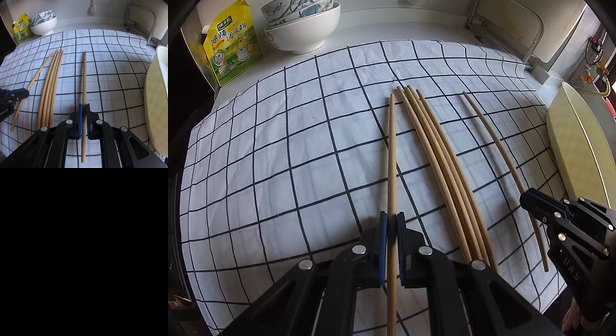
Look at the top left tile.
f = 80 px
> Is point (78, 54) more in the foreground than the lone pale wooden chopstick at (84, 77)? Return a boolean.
false
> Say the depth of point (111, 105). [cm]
13.4 cm, roughly.
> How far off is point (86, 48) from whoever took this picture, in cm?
Around 21.2 cm.
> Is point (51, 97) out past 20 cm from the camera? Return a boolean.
false
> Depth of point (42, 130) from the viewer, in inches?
Somewhere near 2.3 in.
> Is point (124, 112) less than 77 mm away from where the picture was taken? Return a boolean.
false
